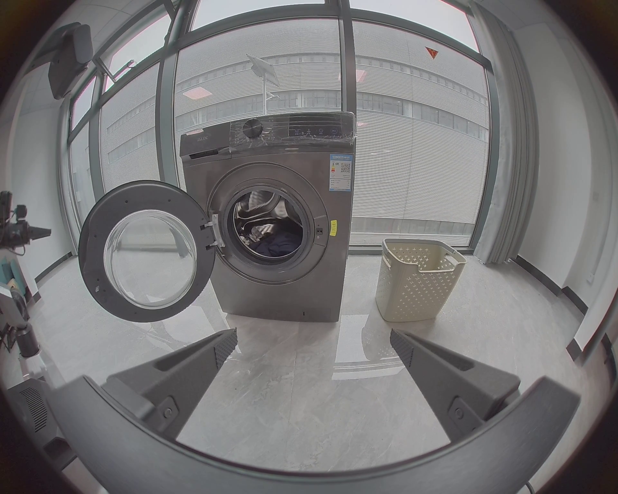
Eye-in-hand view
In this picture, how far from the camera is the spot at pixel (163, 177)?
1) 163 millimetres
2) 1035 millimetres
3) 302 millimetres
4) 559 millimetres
2
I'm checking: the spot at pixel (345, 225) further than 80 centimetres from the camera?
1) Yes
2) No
2
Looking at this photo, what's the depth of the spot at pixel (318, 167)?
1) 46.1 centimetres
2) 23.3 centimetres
1
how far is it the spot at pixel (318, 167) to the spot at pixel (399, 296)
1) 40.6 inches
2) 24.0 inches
2
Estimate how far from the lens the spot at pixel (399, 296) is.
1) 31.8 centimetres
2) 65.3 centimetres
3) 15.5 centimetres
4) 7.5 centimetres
2
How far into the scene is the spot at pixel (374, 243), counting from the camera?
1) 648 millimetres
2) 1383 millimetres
2
